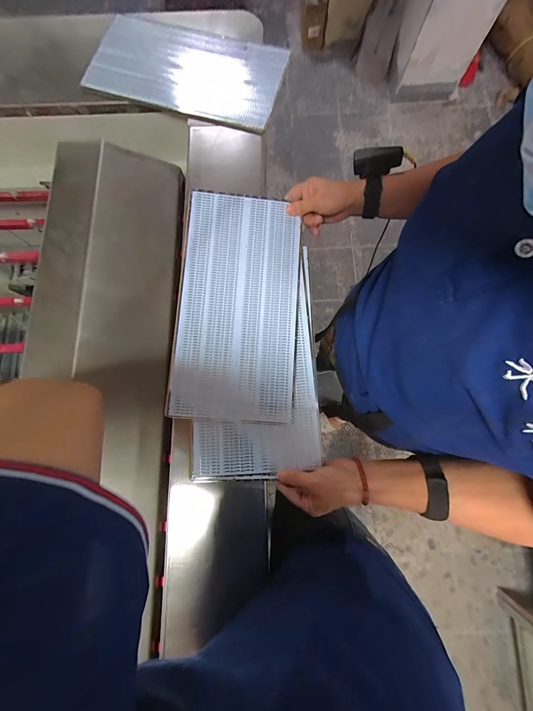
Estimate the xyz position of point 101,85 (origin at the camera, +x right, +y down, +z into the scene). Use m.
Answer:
(-0.351, -0.574, 0.555)

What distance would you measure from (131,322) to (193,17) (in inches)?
27.49

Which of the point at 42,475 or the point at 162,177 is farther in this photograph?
the point at 162,177

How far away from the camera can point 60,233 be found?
1.513 feet

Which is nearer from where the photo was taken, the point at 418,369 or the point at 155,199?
the point at 418,369

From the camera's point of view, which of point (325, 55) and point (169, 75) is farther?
point (325, 55)

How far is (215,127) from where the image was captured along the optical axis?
478 mm

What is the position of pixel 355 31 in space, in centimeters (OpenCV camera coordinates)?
(51.6, -188.3, 151.7)

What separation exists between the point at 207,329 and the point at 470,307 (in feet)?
1.096

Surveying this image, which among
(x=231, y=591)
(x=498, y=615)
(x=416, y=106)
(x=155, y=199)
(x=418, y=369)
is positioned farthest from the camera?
(x=416, y=106)

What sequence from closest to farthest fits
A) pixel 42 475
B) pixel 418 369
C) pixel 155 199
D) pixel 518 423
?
pixel 42 475 → pixel 518 423 → pixel 418 369 → pixel 155 199

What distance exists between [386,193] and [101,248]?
492 millimetres

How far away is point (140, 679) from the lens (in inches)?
10.50

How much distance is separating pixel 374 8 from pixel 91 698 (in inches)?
104.68

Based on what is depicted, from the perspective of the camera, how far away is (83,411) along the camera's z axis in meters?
0.237

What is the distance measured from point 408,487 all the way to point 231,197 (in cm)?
50.3

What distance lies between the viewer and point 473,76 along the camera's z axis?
1525mm

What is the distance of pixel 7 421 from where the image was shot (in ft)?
0.669

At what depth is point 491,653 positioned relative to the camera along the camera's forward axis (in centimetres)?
111.7

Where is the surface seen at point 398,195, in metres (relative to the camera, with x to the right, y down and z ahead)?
(0.207, -0.250, 0.410)

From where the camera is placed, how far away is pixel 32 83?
0.615 metres

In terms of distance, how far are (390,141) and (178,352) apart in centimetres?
182.3

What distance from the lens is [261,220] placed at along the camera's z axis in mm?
445
